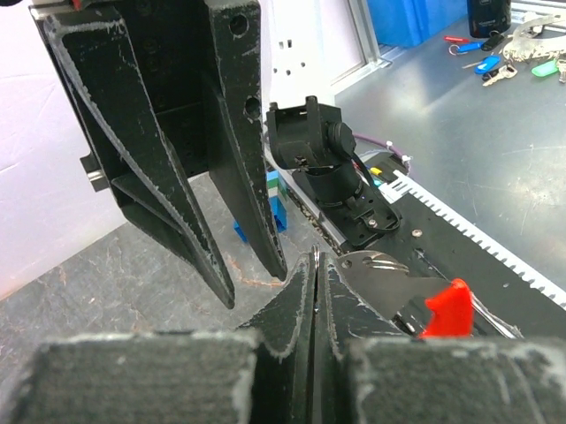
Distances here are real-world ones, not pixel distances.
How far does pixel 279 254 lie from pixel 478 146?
40.7 cm

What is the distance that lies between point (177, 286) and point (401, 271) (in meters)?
0.426

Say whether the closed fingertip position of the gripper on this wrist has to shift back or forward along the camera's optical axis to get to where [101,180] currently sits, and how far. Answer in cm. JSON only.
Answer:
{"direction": "forward", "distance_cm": 4.2}

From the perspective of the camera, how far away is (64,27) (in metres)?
0.120

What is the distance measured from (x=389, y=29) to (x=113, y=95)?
0.716 meters

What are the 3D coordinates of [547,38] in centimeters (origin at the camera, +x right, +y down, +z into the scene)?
(42.4, -27.9, 56.8)

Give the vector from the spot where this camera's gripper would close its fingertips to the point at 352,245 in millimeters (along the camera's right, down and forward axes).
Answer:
(69, 20, 300)

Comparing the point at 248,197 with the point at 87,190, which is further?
the point at 87,190

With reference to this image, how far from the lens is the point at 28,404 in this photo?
3.2cm

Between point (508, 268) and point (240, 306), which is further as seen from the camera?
point (240, 306)

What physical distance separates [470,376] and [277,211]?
0.485m

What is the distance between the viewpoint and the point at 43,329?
0.591 m

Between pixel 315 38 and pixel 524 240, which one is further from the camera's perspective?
pixel 315 38

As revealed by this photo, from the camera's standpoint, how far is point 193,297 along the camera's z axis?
507mm

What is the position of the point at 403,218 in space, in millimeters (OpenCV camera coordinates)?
(144, 8, 444)

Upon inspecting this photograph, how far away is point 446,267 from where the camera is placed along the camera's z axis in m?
0.376

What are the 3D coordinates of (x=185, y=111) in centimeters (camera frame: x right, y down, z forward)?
(-4.3, -4.5, 17.6)

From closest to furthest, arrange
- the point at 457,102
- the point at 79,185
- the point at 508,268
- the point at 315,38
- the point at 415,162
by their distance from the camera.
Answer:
the point at 508,268
the point at 315,38
the point at 415,162
the point at 457,102
the point at 79,185

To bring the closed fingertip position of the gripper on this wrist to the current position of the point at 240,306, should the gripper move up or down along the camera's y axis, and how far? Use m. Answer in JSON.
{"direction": "down", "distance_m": 0.093}

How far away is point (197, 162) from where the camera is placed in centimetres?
20.2

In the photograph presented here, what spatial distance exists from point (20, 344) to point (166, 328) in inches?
10.11

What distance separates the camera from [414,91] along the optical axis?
622 millimetres

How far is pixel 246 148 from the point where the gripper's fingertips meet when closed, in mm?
57

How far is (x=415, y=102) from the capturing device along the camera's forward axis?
0.600 meters

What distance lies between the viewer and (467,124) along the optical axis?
51.1cm

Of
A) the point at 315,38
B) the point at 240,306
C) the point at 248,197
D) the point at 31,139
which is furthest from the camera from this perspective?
the point at 31,139

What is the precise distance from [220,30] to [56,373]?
0.135m
